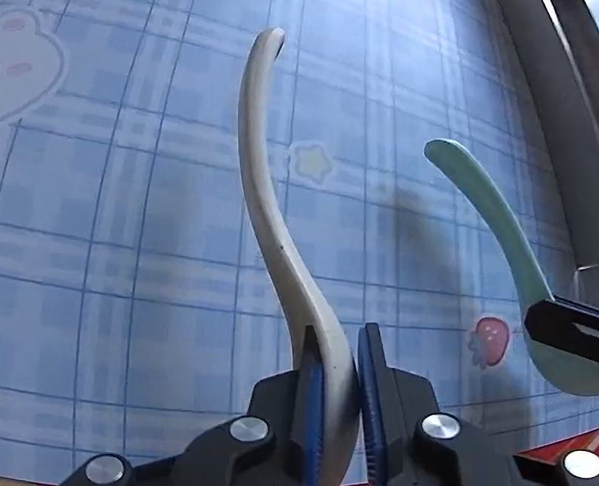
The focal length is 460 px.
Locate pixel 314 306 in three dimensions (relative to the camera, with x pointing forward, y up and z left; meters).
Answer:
(0.114, -0.016, -0.004)

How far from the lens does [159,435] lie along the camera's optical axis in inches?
5.30

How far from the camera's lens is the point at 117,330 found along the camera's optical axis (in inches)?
5.40

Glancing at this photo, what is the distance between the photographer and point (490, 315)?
0.684ft

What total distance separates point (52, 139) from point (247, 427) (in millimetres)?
118

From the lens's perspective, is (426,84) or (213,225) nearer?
(213,225)

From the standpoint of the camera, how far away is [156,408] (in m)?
0.136

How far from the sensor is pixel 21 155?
133 millimetres

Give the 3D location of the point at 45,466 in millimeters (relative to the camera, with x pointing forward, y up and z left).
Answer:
(116, -70, 81)

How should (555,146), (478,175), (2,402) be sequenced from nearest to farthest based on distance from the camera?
1. (2,402)
2. (478,175)
3. (555,146)

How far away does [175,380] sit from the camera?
0.463ft

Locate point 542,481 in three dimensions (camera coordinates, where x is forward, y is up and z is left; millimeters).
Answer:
(69, -45, -44)

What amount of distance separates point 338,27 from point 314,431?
0.626 ft

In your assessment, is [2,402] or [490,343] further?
[490,343]

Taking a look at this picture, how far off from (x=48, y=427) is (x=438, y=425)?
0.114 meters

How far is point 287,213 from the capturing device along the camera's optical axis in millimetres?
173

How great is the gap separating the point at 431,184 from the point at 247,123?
0.112m

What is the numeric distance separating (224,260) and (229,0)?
0.117 m

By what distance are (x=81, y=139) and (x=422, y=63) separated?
17.6cm

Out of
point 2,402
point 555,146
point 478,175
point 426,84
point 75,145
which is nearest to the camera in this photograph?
point 2,402

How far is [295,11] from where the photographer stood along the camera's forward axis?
198 millimetres

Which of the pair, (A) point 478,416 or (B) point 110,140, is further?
(A) point 478,416

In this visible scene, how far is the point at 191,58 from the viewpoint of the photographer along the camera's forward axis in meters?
0.169
